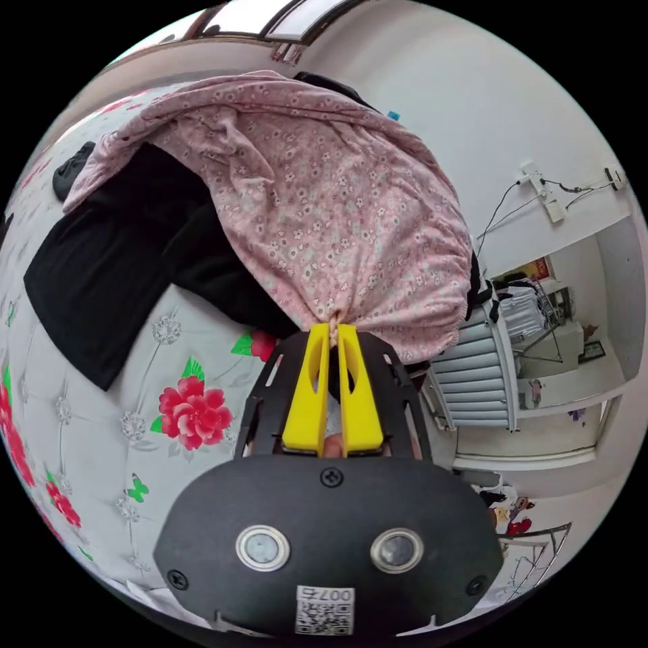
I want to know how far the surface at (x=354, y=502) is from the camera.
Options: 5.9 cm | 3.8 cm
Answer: 3.8 cm
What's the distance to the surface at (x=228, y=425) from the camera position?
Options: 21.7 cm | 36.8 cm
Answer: 21.7 cm
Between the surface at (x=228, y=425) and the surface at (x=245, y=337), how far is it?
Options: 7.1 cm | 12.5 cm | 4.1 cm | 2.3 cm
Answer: 12.5 cm
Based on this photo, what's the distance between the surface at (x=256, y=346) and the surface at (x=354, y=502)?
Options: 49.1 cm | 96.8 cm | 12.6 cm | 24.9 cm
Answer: 24.9 cm
